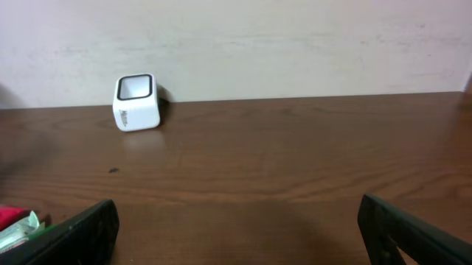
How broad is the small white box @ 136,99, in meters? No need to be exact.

0.09 meters

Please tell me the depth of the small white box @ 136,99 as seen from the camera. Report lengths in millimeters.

473 millimeters

